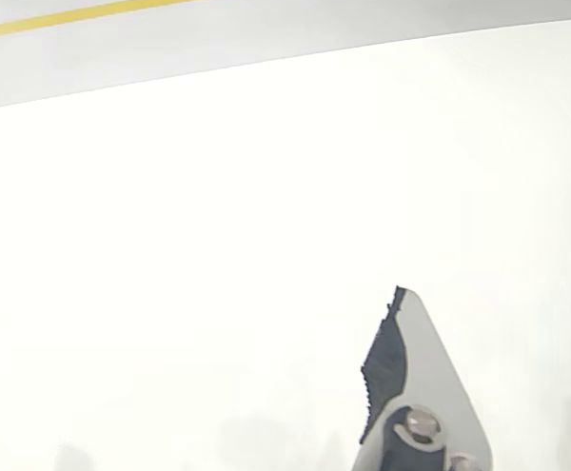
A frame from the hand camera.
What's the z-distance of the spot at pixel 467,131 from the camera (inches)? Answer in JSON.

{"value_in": 13.8}

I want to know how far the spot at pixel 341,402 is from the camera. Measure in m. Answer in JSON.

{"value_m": 0.222}

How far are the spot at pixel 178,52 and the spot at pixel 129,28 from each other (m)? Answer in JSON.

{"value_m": 0.275}

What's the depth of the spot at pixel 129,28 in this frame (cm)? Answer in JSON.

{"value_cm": 165.8}

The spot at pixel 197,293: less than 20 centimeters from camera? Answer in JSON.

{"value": false}

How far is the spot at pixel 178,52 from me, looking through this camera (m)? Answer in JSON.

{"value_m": 1.559}

